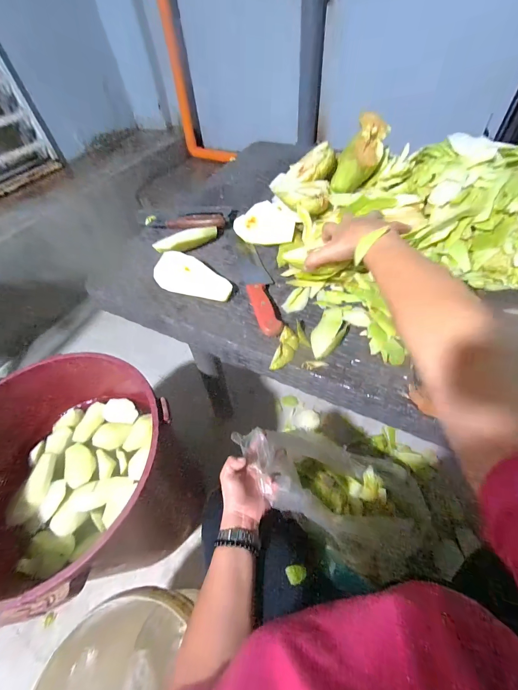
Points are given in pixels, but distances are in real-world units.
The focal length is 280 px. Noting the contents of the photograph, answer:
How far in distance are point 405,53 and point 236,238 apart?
118.4 centimetres

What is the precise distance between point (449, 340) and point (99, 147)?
2.000 metres

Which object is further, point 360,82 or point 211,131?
point 211,131

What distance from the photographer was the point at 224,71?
1.439 meters

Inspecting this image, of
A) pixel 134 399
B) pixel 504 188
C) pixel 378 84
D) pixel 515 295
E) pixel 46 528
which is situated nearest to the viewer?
pixel 515 295

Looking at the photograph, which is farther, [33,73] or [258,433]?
[33,73]

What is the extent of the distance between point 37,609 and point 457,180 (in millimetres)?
898

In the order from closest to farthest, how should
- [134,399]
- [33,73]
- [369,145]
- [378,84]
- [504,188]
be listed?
1. [504,188]
2. [369,145]
3. [134,399]
4. [378,84]
5. [33,73]

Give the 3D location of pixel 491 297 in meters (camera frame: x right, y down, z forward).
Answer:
(0.329, -0.067, 0.398)

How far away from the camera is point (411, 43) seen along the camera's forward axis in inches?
40.74

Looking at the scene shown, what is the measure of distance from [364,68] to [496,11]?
0.428m

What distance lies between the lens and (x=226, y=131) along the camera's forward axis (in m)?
1.624

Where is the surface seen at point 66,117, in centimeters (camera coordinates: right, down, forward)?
(-100.4, -119.2, 147.0)

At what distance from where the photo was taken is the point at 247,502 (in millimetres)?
445

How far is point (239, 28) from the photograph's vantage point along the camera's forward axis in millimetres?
1322

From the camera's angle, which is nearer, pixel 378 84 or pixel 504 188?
pixel 504 188

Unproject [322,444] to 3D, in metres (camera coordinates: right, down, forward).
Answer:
(0.166, 0.258, 0.731)

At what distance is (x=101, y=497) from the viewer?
2.052 ft

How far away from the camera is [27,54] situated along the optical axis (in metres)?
1.259

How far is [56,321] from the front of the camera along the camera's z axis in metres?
1.284

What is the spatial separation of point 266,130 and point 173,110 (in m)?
0.565

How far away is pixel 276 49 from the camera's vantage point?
4.493ft

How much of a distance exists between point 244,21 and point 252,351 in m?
1.751
